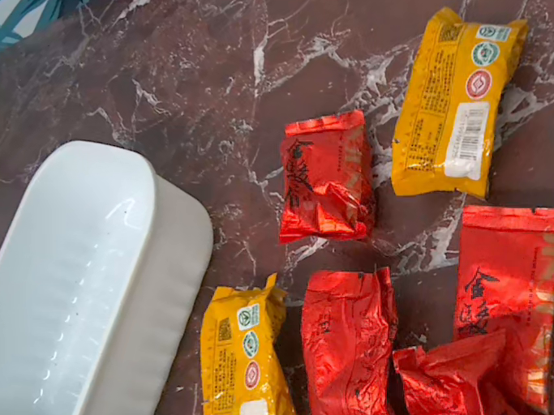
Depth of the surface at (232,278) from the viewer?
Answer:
0.406 metres.
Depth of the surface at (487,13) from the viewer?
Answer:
0.336 metres.
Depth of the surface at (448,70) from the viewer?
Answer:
0.299 metres.
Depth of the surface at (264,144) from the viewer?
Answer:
0.431 metres.
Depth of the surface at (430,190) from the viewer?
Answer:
0.308 metres.
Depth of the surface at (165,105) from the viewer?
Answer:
0.532 metres.
